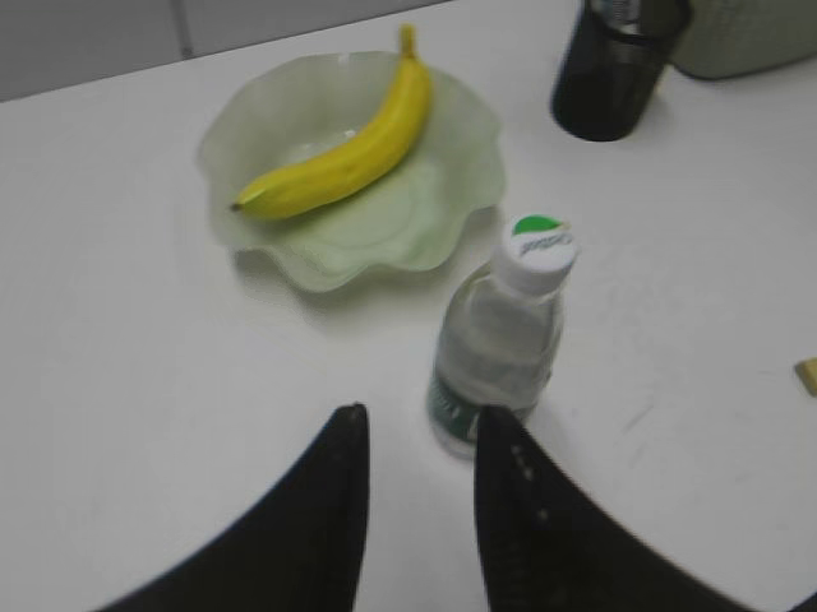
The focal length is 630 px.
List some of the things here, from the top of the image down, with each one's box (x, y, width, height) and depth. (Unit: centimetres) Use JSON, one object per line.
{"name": "gray object", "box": [674, 0, 143, 79], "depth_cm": 53.6}
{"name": "black cylindrical container", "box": [551, 0, 141, 142], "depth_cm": 46.2}
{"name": "yellow banana", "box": [232, 24, 199, 195], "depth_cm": 42.9}
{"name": "pale green bowl", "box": [199, 52, 305, 240], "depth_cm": 47.1}
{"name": "clear bottle", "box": [426, 214, 151, 242], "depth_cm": 27.5}
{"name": "yellow wooden object", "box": [795, 358, 22, 39], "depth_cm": 40.2}

